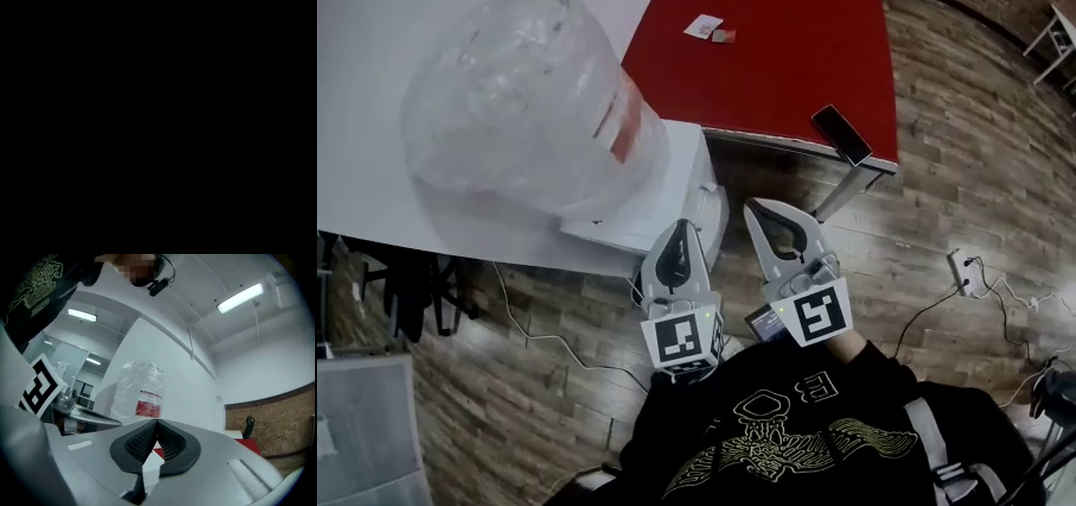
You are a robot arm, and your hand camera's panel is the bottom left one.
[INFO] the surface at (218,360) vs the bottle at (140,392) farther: surface at (218,360)
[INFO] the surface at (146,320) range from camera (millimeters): 790
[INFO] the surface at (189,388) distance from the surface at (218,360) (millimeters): 1696
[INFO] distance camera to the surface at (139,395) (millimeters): 284
